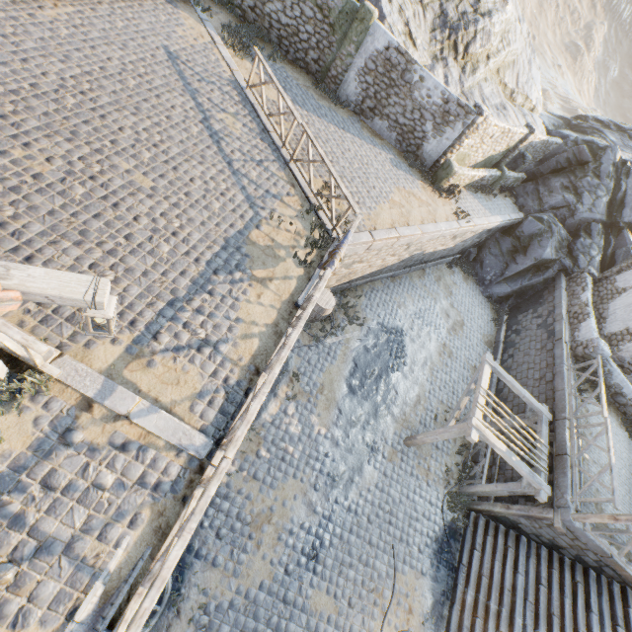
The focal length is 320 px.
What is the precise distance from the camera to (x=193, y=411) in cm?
560

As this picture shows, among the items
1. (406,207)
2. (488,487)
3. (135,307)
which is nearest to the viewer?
(135,307)

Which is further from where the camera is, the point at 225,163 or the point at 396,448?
the point at 396,448

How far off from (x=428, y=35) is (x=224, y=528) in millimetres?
23288

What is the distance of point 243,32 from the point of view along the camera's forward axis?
12898 mm

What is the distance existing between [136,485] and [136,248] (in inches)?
175

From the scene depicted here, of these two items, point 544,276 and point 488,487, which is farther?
point 544,276

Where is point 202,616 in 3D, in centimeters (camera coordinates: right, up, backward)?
(-245, -652, -685)

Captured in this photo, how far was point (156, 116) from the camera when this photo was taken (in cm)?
859

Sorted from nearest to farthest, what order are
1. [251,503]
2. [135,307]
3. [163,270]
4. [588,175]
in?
[135,307]
[163,270]
[251,503]
[588,175]

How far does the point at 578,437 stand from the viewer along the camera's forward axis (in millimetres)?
10781

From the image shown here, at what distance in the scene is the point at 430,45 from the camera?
16.6 metres

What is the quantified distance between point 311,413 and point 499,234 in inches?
636

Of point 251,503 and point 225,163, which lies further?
point 225,163

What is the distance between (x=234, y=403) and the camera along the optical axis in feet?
19.7

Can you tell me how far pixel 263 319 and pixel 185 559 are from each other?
225 inches

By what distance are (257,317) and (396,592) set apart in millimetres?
8773

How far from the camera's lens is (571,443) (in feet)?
34.3

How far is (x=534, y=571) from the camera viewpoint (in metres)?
9.94

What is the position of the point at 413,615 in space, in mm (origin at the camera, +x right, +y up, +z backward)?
(2727, -8403, -8859)

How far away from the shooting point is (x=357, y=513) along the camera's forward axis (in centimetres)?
948

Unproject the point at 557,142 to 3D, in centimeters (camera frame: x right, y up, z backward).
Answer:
(1541, 1106, -2017)

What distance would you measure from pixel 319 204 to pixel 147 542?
344 inches
